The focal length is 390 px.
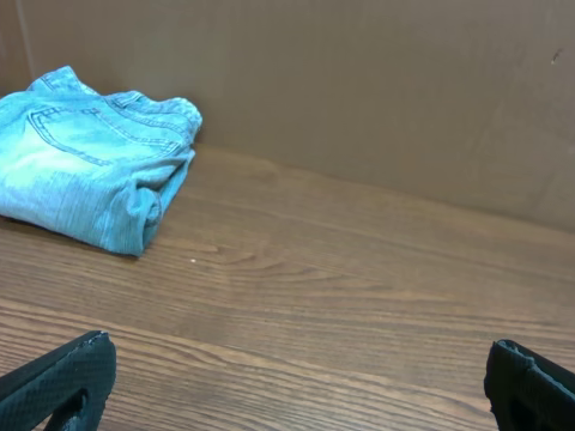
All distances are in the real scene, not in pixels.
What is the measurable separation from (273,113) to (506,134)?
1.130 ft

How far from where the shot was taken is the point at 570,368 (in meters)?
0.351

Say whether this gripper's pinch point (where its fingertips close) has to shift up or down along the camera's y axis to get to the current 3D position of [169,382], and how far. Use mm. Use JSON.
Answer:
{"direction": "down", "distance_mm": 79}

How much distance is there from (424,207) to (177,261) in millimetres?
387

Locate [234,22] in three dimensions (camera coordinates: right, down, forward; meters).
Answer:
(-0.070, -0.256, 0.517)

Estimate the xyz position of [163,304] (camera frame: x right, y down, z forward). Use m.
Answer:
(-0.102, 0.073, 0.325)

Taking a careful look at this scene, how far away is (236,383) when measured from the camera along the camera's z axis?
0.275 m

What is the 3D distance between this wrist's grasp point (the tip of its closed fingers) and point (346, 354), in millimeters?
239

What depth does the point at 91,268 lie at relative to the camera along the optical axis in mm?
344

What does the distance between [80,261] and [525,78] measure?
577 mm

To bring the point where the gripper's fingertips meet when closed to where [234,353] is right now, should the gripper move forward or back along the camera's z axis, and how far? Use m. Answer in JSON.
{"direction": "forward", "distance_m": 0.202}

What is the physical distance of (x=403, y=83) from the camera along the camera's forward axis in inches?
20.96

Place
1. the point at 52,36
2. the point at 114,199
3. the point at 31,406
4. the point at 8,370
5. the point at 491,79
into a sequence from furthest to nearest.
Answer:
the point at 52,36
the point at 491,79
the point at 114,199
the point at 8,370
the point at 31,406

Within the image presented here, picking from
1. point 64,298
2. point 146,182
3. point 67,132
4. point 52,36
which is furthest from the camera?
point 52,36

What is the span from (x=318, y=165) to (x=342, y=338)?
341 millimetres

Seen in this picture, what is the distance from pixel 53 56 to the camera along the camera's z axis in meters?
0.574

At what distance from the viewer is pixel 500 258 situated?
0.505m

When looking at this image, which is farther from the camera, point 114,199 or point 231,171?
point 231,171

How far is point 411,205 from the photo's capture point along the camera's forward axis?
590 mm

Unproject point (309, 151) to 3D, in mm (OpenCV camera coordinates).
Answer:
(35, -100, 607)

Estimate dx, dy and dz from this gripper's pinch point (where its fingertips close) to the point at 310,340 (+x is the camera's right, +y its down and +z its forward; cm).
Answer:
(1.6, 7.0, 22.6)

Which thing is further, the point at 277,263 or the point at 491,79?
the point at 491,79

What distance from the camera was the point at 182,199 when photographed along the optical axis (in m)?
0.471

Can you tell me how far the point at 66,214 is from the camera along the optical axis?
349 millimetres

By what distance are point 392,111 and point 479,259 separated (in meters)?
0.238

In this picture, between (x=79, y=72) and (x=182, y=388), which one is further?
(x=79, y=72)

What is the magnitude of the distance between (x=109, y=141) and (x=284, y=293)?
277mm
